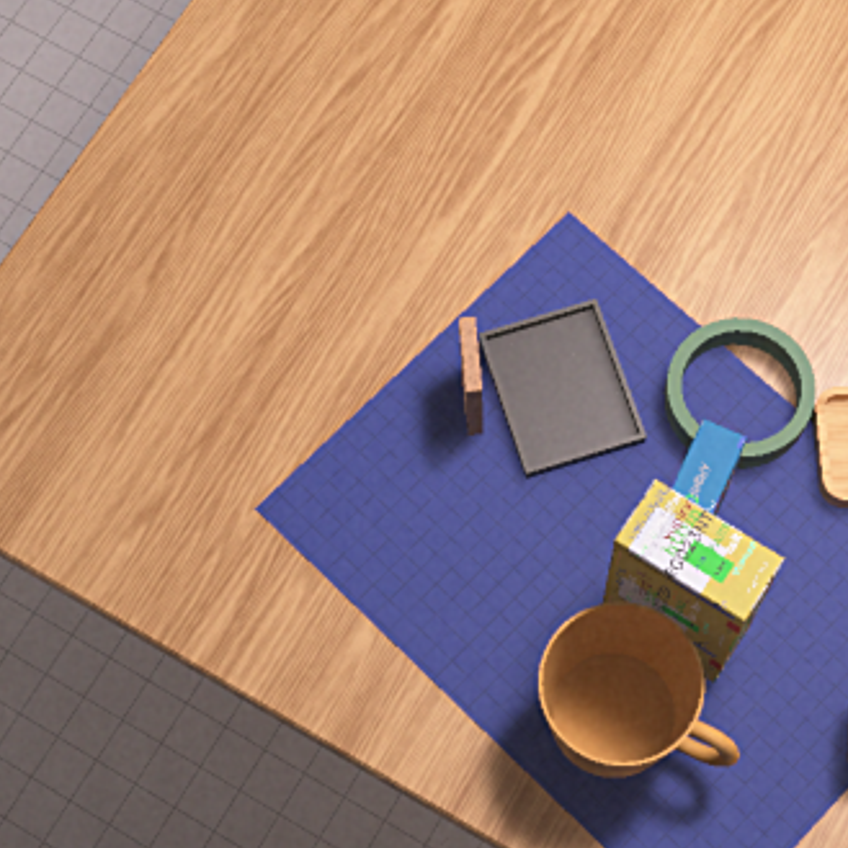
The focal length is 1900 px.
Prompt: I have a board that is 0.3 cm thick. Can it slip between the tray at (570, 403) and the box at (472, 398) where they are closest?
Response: Yes.

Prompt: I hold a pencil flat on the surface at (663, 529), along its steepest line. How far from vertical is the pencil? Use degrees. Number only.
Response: 90

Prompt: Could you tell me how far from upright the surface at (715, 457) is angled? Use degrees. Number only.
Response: 90

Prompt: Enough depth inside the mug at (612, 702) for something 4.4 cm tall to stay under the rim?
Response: Yes.

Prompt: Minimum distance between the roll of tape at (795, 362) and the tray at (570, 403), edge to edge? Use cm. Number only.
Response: 1.9

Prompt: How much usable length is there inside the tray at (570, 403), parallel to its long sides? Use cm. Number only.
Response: 9.4

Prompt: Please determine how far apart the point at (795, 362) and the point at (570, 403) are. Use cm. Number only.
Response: 14.4

